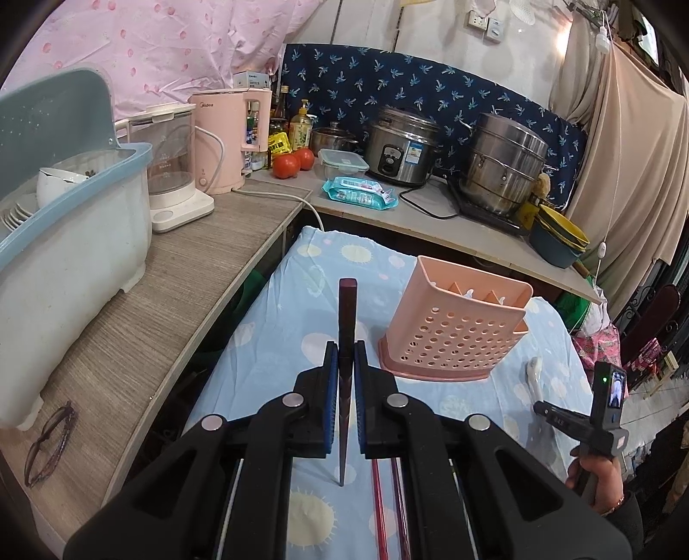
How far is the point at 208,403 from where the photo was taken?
24.7 centimetres

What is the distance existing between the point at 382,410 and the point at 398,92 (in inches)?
46.09

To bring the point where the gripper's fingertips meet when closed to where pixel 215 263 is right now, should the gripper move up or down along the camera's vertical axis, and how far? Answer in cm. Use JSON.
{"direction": "up", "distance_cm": 5.8}

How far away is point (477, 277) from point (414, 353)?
125 mm

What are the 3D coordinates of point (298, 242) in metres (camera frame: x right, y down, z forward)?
(-0.094, -0.074, 0.525)

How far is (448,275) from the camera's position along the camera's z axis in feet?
1.001

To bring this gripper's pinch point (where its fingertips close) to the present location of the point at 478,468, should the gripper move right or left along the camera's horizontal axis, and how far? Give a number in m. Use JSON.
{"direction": "right", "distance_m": 0.032}

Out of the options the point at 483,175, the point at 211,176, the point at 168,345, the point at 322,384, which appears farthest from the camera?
the point at 483,175

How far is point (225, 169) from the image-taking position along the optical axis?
20.27 inches

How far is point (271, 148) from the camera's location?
0.836 m

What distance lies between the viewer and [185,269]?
1.105 ft

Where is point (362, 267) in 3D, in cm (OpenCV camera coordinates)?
(3.1, -2.1, 49.0)

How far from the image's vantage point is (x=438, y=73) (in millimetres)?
790

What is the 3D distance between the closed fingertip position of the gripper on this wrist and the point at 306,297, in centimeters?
27.6

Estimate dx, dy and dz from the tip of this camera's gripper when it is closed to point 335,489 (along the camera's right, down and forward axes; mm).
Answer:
(-10, 177, 75)

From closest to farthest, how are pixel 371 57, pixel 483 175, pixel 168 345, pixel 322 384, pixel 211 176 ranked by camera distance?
pixel 322 384 → pixel 168 345 → pixel 211 176 → pixel 483 175 → pixel 371 57

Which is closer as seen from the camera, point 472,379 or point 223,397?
point 223,397

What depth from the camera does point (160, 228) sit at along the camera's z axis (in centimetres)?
37.5

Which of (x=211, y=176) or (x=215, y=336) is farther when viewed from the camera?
(x=211, y=176)

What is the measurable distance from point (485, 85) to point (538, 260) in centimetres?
75.1

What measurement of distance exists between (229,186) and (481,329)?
576 millimetres

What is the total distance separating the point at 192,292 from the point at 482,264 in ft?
2.288

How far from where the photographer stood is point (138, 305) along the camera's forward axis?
0.266 meters

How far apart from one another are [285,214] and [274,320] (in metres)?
0.244

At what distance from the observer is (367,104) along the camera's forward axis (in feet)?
3.138

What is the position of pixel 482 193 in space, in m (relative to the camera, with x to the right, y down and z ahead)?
(0.453, -0.282, 0.757)
